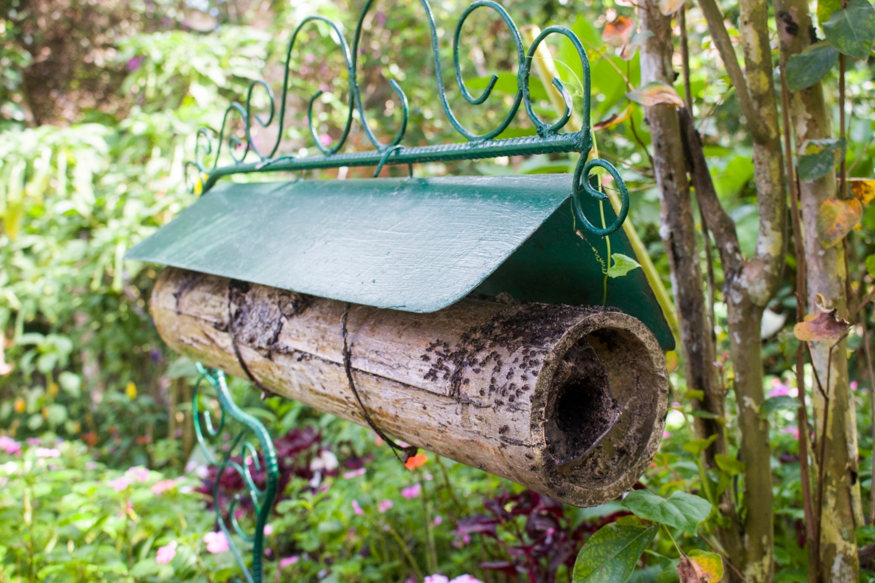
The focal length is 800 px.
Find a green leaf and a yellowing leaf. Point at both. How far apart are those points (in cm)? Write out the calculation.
Green leaf: at (669, 509), depth: about 61.1 cm
Yellowing leaf: at (655, 95), depth: about 65.6 cm
Gap across the image: about 32.8 cm
Depth gap = 65.6 - 61.1 = 4.5 cm
Straight-line distance = sqrt(gap across the image^2 + depth gap^2) = sqrt(32.8^2 + 4.5^2) = 33.1 cm
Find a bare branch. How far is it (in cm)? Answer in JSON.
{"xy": [709, 198], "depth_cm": 76.6}
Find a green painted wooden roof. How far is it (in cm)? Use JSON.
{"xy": [406, 244], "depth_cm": 62.0}
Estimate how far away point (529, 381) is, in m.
0.531
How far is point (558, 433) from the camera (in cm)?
58.2
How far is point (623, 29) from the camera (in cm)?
70.1
